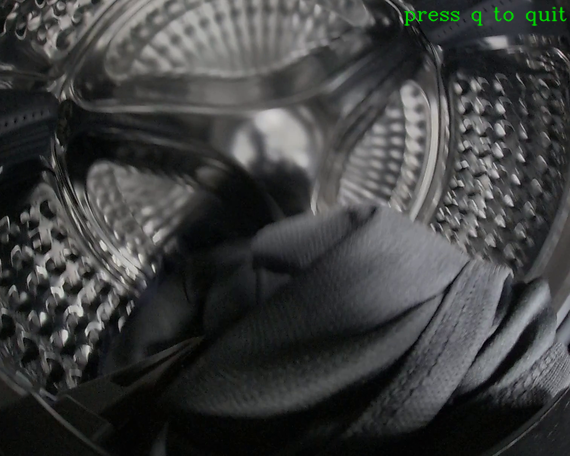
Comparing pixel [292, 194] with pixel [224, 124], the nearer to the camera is pixel [224, 124].
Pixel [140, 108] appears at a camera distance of 0.149 meters.
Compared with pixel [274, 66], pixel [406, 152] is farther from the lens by 0.095 meters.
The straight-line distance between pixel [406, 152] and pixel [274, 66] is 0.207 meters.
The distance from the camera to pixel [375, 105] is 0.185 meters.
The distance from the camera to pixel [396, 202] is 0.273 meters.
